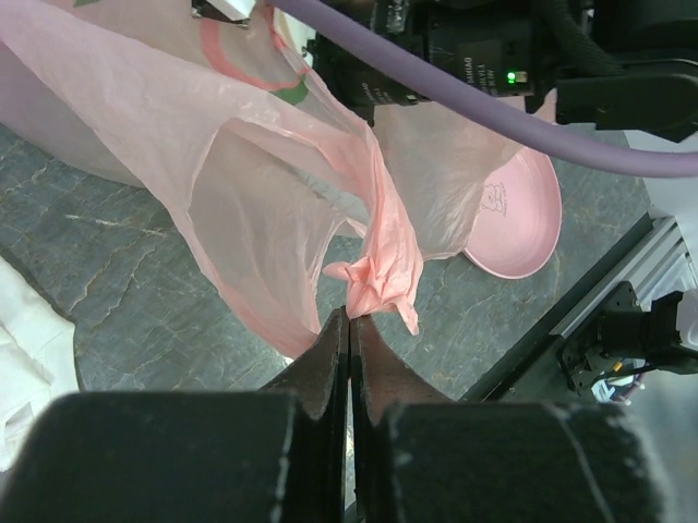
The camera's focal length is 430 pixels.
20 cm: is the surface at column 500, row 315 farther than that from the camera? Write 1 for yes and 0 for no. 1
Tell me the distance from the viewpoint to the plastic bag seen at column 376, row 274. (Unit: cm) about 13.1 cm
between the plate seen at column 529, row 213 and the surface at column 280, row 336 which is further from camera the plate seen at column 529, row 213
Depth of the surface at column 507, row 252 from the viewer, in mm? about 517 mm
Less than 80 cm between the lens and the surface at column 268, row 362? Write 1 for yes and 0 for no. 1
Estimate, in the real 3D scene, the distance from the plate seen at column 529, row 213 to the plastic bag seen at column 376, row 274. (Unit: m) about 0.467 m
